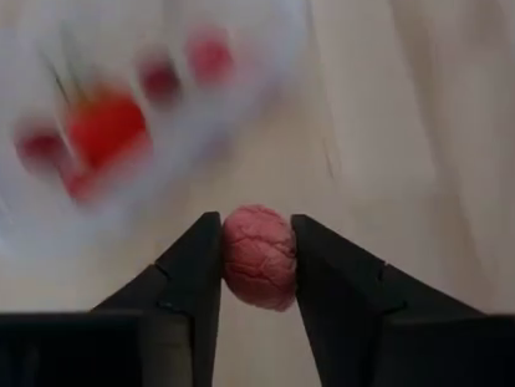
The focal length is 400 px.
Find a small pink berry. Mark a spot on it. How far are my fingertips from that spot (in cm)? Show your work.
Where the fingertips would meet: at (255, 237), depth ≈ 11.0 cm
Small pink berry: at (260, 255), depth ≈ 9.6 cm
Ahead = object depth - fingertip depth = 9.6 - 11.0 = -1.4 cm
Right of the fingertips ≈ 0.0 cm
Down from the fingertips ≈ 0.2 cm
Total distance = √(ahead² + right² + down²) = √((-1.4)² + 0.0² + 0.2²) = 1.4 cm
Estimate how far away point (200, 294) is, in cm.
7.0
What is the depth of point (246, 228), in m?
0.101
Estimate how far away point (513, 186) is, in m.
0.167
